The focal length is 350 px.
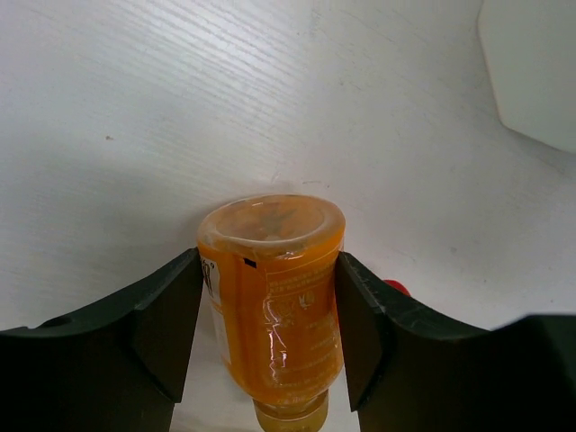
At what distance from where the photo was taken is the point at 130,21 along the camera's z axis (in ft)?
0.486

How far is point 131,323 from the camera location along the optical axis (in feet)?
0.259

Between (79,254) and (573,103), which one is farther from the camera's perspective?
(573,103)

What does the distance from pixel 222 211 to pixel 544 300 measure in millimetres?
263

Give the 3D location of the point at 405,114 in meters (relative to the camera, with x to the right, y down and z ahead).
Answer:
(0.069, -0.059, 0.197)

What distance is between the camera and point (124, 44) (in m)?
0.149

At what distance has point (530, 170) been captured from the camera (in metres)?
0.234

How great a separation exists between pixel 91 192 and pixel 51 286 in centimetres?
4.9

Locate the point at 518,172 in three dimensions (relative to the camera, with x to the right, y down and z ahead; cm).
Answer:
(15.7, -3.1, 23.1)

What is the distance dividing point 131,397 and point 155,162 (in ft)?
0.366

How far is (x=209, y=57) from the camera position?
160 mm

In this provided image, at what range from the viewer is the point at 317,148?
18.6 cm

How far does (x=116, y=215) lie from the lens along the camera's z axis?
0.544 ft

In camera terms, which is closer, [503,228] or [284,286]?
[284,286]

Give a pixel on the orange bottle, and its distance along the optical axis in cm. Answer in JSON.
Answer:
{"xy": [274, 297], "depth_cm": 12.8}

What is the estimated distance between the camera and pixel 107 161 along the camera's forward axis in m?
0.159

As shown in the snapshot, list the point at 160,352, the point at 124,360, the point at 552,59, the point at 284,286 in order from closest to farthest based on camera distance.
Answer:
the point at 124,360
the point at 160,352
the point at 284,286
the point at 552,59

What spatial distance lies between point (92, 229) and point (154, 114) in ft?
0.200
